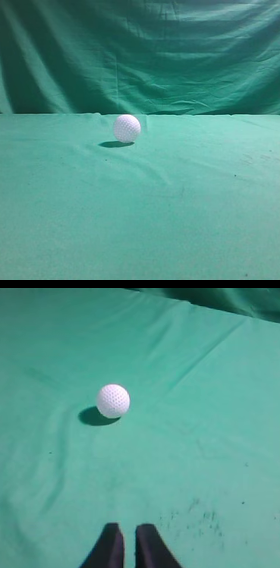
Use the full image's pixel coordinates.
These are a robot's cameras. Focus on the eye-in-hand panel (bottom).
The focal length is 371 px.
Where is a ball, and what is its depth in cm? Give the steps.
Position in the image: (113, 399)
Endpoints: (113, 384), (113, 418)
Apparent span = 418 - 384 = 34 px
Actual span ≈ 4.1 cm
Distance = focal length * actual span / apparent span = 371 * 4.1 / 34 = 44.7 cm
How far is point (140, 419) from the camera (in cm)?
45.2
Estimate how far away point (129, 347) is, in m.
0.592
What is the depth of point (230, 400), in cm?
47.6
